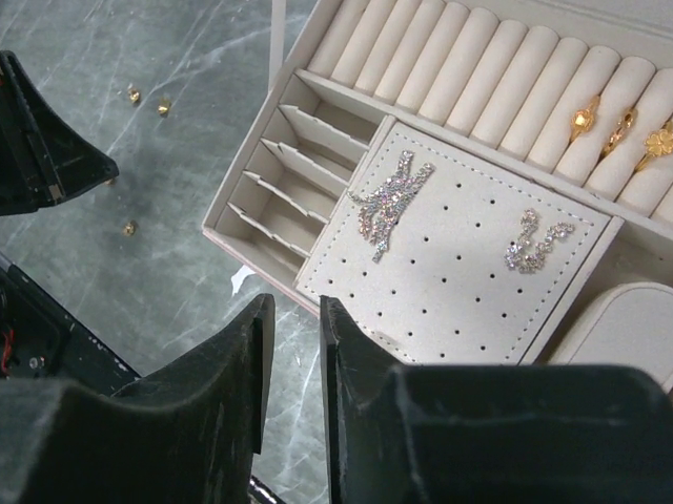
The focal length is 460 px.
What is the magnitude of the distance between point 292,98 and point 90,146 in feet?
0.64

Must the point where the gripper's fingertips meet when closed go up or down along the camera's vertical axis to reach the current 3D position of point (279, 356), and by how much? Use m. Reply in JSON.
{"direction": "down", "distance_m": 0.056}

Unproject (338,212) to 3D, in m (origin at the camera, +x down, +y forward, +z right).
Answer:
(-0.019, 0.224, 0.000)

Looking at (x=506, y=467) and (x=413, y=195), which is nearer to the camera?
(x=506, y=467)

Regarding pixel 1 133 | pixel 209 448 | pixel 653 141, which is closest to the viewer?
pixel 209 448

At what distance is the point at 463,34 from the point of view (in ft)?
0.72

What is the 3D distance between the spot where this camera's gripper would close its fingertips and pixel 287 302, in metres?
0.17

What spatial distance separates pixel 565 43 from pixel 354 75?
98mm

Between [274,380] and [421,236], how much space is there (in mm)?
167

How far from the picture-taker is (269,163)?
0.26 meters

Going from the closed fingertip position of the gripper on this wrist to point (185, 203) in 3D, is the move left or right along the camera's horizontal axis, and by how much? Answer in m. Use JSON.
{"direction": "left", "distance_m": 0.110}

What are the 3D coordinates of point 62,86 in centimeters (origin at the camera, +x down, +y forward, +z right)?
(-16.6, 43.9, -27.5)

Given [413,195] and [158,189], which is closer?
[413,195]

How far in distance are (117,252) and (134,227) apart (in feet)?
0.10

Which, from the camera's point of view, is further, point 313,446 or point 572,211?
point 313,446

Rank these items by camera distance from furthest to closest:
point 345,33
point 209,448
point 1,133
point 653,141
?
1. point 1,133
2. point 345,33
3. point 653,141
4. point 209,448

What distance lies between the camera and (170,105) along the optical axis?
1.245 ft

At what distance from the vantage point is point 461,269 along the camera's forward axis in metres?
0.20

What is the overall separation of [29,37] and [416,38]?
45.7cm

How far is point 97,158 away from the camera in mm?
350

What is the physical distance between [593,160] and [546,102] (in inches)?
1.28

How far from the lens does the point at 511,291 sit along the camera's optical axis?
19.4cm

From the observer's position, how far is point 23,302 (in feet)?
1.37

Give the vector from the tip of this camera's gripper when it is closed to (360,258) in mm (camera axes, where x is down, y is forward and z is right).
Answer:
(-15, 69, 24)

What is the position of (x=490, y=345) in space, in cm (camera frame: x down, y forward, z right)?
(3.9, 19.4, 6.4)

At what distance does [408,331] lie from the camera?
0.677 ft

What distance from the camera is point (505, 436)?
1.27 inches
